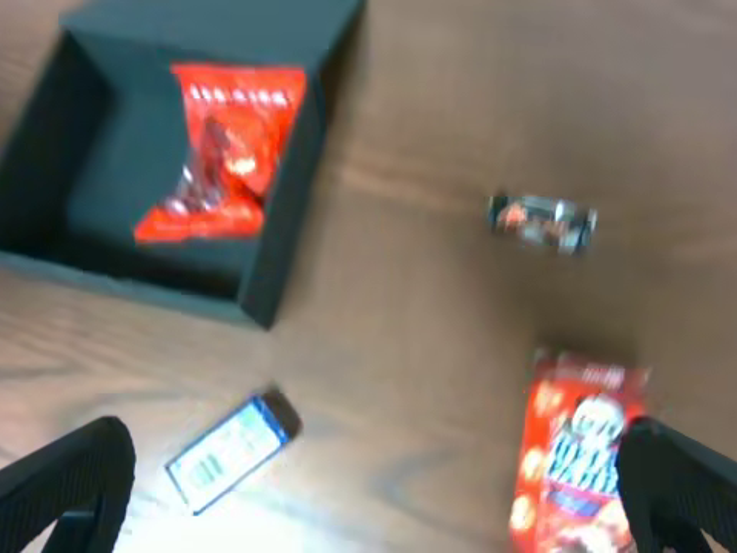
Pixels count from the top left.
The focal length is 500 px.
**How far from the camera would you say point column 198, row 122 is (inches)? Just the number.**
14.9

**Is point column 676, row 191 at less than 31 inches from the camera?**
Yes.

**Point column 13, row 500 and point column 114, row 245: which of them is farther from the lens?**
point column 114, row 245

